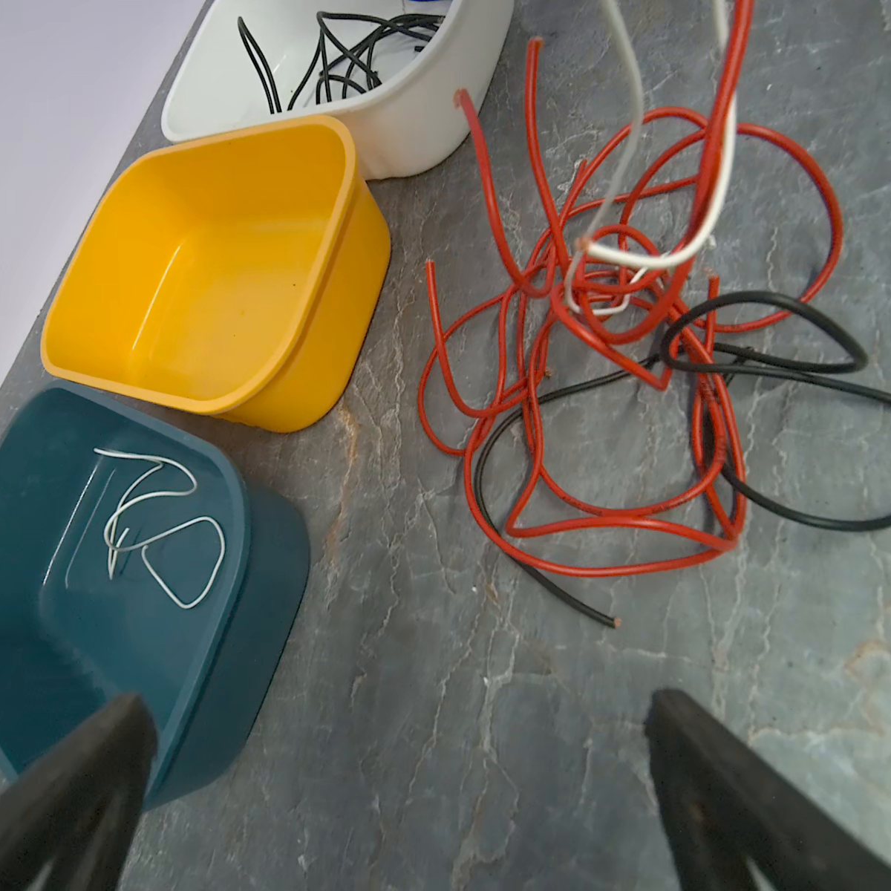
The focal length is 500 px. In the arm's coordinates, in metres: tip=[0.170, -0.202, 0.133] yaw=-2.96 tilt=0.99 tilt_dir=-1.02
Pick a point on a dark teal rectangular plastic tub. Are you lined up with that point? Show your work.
Dark teal rectangular plastic tub: pixel (50, 635)
Going straight down, the gripper lands at: (538, 704)
Gap right in the image: about -0.317 m
Gap up in the image: about 0.036 m
Image right, in the arm's axes = (cos(yaw), sin(yaw)) = (cos(-2.96), sin(-2.96)) = (-0.984, -0.181)
Image up, in the arm's axes = (-sin(yaw), cos(yaw)) = (0.181, -0.984)
Move = gap right * image right + gap up * image up = -0.317 * (-0.984, -0.181) + 0.036 * (0.181, -0.984) = (0.318, 0.022) m
Target = tip + move = (0.170, -0.202) + (0.318, 0.022) = (0.488, -0.180) m
Distance to move = sqrt(0.318^2 + 0.022^2) = 0.319 m
Lined up (within 0.02 m)? 0.319 >= 0.02, so no
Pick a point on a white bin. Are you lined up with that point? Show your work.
White bin: pixel (406, 125)
Going straight down, the gripper lands at: (538, 704)
Gap right in the image: about -0.024 m
Gap up in the image: about 0.264 m
Image right, in the arm's axes = (cos(yaw), sin(yaw)) = (cos(-2.96), sin(-2.96)) = (-0.984, -0.181)
Image up, in the arm's axes = (-sin(yaw), cos(yaw)) = (0.181, -0.984)
Move = gap right * image right + gap up * image up = -0.024 * (-0.984, -0.181) + 0.264 * (0.181, -0.984) = (0.071, -0.255) m
Target = tip + move = (0.170, -0.202) + (0.071, -0.255) = (0.241, -0.457) m
Distance to move = sqrt(0.071^2 + (-0.255)^2) = 0.265 m
Lined up (within 0.02 m)? 0.265 >= 0.02, so no
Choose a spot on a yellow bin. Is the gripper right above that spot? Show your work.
Yellow bin: pixel (218, 292)
Going straight down, the gripper lands at: (538, 704)
Gap right in the image: about -0.199 m
Gap up in the image: about 0.256 m
Image right, in the arm's axes = (cos(yaw), sin(yaw)) = (cos(-2.96), sin(-2.96)) = (-0.984, -0.181)
Image up, in the arm's axes = (-sin(yaw), cos(yaw)) = (0.181, -0.984)
Move = gap right * image right + gap up * image up = -0.199 * (-0.984, -0.181) + 0.256 * (0.181, -0.984) = (0.242, -0.216) m
Target = tip + move = (0.170, -0.202) + (0.242, -0.216) = (0.412, -0.418) m
Distance to move = sqrt(0.242^2 + (-0.216)^2) = 0.324 m
Lined up (within 0.02 m)? 0.324 >= 0.02, so no
